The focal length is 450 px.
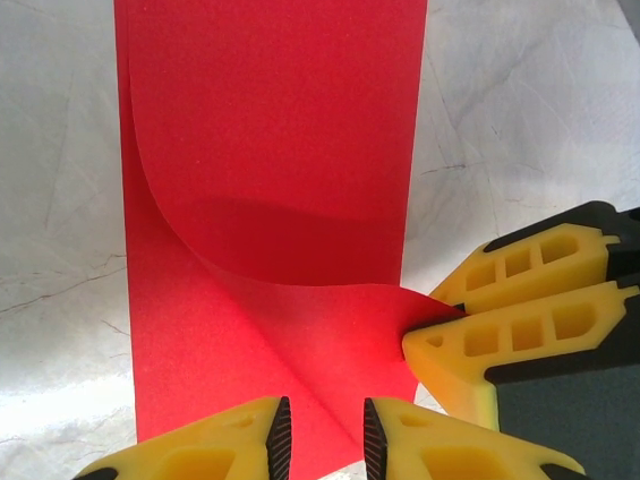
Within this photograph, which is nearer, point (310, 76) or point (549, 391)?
point (549, 391)

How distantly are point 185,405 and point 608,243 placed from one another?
0.413 ft

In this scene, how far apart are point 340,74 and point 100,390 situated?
0.112 m

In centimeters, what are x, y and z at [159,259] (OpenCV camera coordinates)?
(-4.2, 0.5, 11.7)

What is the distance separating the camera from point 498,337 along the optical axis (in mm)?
115

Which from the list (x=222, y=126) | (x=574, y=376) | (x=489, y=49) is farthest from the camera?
(x=489, y=49)

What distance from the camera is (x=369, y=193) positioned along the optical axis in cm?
15.3

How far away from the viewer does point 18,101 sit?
9.4 cm

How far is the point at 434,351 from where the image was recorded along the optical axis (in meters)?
0.125

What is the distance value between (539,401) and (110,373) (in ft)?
0.351

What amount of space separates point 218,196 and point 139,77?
35mm

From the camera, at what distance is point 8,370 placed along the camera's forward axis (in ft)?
0.333

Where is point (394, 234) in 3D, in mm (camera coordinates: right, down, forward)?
(28, -2, 164)

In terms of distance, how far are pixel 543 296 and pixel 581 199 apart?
0.485 ft

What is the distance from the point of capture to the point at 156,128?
0.110 meters

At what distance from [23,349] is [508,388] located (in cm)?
11.4

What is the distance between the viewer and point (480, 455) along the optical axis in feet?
0.221

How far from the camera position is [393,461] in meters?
0.064

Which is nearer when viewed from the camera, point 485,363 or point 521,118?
point 485,363

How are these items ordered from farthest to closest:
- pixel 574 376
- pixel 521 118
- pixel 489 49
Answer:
pixel 521 118, pixel 489 49, pixel 574 376

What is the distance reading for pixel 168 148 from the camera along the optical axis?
0.370 ft

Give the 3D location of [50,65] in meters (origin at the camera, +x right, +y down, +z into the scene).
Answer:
(-0.058, -0.037, 0.096)

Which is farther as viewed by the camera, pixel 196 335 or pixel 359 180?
pixel 359 180
